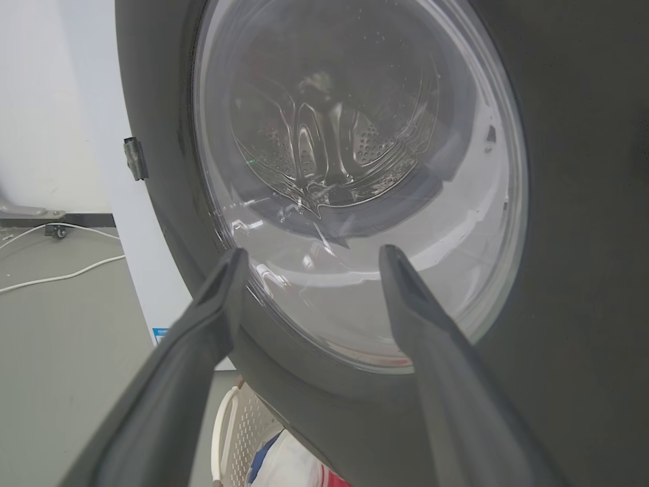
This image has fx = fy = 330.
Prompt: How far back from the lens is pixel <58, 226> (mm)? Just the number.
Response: 1011

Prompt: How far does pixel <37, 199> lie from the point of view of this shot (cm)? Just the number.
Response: 100.2

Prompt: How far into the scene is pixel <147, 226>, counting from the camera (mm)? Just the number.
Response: 449

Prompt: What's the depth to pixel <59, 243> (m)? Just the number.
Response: 1.005

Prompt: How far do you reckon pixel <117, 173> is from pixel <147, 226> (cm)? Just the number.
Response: 8.0

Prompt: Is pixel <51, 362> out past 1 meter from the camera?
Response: no

